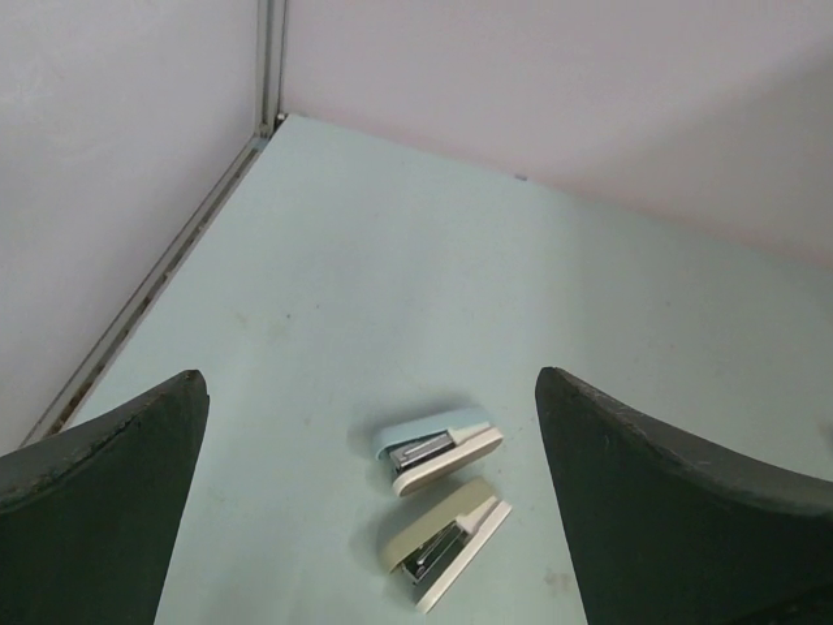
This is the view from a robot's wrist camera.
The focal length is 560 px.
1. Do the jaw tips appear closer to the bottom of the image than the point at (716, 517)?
No.
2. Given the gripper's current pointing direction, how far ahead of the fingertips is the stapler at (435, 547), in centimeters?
Moving straight along its axis, the tool tip reaches the level of the stapler at (435, 547) after 4.1 centimeters.
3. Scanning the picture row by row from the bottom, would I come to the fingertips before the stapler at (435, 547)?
No.
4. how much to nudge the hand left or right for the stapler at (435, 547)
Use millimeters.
For the fingers to line up with the stapler at (435, 547), the hand should shift 42 millimeters right.
